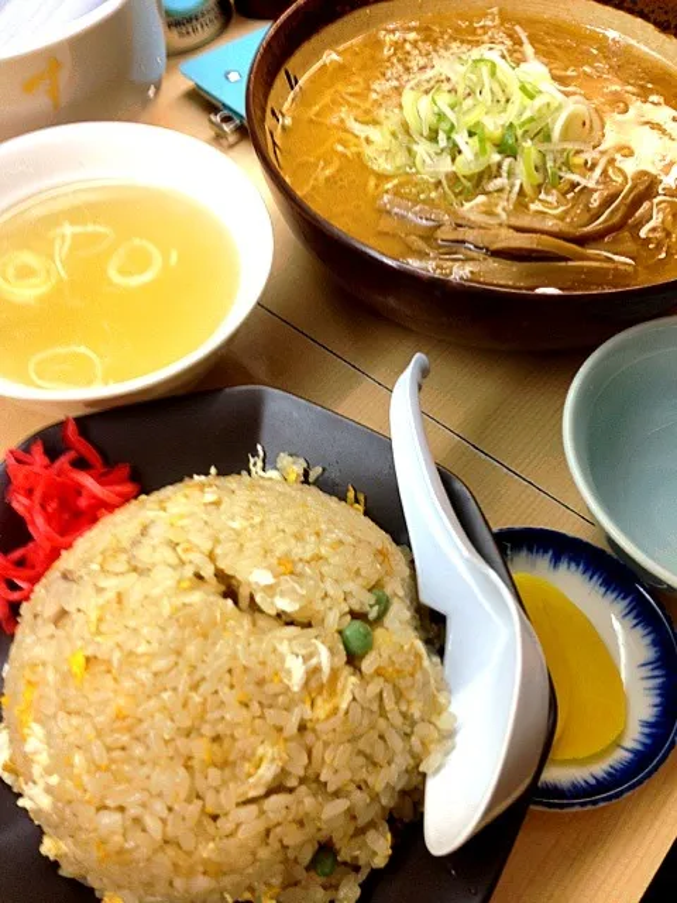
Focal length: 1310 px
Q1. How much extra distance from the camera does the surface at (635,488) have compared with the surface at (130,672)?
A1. 0.098 meters

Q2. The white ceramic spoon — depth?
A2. 0.421 meters

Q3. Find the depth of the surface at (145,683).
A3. 0.421 meters

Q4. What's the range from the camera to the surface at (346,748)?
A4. 0.421 meters

